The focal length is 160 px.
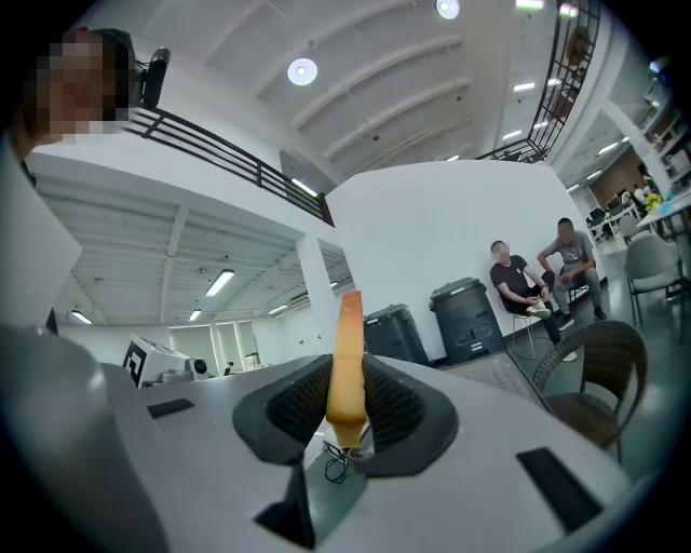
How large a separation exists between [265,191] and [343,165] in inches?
193.50

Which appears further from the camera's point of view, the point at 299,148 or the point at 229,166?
the point at 299,148

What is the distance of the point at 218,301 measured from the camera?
3.988 meters

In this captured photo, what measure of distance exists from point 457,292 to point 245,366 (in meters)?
7.066

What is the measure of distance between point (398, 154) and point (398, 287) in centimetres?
606.9

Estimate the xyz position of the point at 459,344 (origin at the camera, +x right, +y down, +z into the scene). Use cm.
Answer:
(109.7, 66.1, 133.8)

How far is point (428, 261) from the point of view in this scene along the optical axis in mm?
2274

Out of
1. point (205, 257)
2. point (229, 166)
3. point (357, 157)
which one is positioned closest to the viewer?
point (229, 166)

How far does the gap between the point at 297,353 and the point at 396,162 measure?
8659mm

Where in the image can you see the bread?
(348,347)

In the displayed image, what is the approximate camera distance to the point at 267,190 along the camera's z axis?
1.909m

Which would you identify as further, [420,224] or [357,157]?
[357,157]

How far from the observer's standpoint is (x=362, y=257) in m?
2.836

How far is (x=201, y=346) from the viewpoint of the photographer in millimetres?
4319

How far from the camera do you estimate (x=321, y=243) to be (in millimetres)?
2632

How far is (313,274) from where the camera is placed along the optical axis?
6.789 feet

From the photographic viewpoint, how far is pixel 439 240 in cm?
220.3

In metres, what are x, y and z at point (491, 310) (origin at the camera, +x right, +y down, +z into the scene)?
(1.393, 0.331, 1.248)
